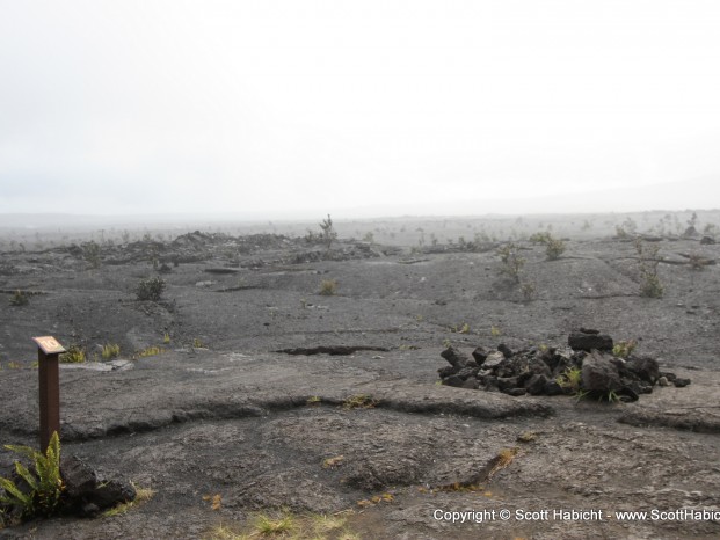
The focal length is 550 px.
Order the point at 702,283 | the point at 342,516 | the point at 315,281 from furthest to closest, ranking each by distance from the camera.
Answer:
the point at 315,281, the point at 702,283, the point at 342,516

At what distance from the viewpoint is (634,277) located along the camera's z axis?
18.6m

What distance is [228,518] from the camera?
4746 millimetres

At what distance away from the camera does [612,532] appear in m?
4.05

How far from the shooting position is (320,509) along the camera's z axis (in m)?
4.78

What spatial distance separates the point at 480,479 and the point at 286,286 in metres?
17.4

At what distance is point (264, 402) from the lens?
753 centimetres

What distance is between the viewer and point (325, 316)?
1628 cm

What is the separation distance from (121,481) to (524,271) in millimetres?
17600

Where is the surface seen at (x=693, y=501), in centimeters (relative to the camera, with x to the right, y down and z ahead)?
(271, 188, 437)

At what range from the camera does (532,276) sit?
1985cm

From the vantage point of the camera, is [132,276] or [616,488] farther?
[132,276]

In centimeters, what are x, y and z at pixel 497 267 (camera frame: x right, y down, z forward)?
(540, -11, 2132)

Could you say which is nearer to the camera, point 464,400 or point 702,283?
point 464,400

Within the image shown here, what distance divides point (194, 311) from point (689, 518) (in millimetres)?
15311

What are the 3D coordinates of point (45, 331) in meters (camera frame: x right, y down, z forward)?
(-8.34, 1.65, 14.87)

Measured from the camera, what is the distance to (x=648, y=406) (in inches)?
254

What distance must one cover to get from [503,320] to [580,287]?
433 cm

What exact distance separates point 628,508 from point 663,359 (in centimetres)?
753

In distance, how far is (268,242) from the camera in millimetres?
40211

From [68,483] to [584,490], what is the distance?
14.9ft

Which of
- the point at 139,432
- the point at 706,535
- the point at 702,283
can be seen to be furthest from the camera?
the point at 702,283
